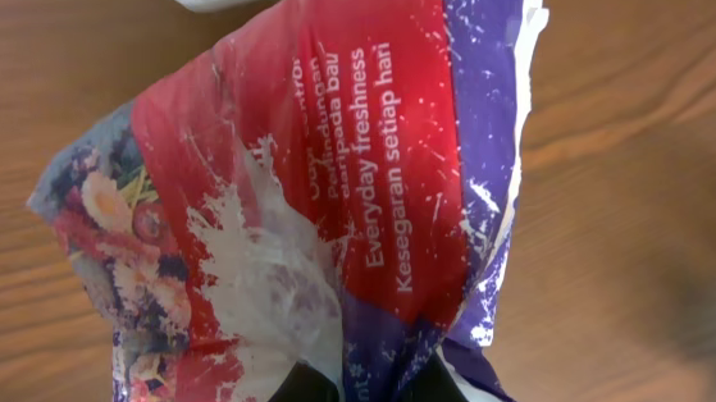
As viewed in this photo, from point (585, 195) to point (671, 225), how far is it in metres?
0.077

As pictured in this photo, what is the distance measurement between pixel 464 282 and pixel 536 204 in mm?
252

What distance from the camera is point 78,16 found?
25.3cm

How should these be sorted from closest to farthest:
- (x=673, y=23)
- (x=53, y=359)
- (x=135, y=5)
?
(x=53, y=359), (x=135, y=5), (x=673, y=23)

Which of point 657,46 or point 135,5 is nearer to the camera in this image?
point 135,5

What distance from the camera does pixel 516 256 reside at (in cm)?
29.1

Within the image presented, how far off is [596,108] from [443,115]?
297 millimetres

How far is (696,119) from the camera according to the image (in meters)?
0.326

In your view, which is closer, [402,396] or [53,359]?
[402,396]

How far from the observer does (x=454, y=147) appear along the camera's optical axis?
7.0 cm

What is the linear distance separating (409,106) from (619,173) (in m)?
0.303

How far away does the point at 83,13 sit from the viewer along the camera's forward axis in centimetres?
25.4

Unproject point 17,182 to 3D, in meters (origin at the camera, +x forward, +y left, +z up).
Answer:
(0.241, 0.198, 0.011)

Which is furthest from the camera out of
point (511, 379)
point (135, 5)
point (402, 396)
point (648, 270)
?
point (648, 270)

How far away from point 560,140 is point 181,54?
269 mm

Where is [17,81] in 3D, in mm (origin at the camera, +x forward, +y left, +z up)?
(245, 203, 71)

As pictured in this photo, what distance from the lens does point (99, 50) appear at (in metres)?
0.254

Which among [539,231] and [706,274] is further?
[706,274]

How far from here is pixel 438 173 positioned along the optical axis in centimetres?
7.0

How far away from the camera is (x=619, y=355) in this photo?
0.976 ft

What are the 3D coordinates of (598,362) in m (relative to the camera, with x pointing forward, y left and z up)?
(0.294, -0.171, -0.115)

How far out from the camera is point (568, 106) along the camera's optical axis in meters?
0.307
